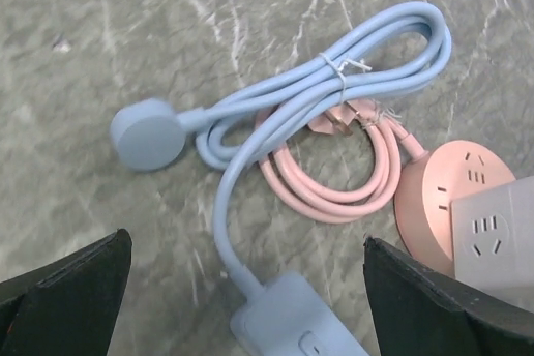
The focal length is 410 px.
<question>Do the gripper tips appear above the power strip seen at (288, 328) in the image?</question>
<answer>yes</answer>
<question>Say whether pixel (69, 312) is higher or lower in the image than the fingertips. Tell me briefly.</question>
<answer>Pixel (69, 312) is lower in the image.</answer>
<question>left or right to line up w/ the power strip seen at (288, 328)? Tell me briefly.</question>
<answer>right</answer>
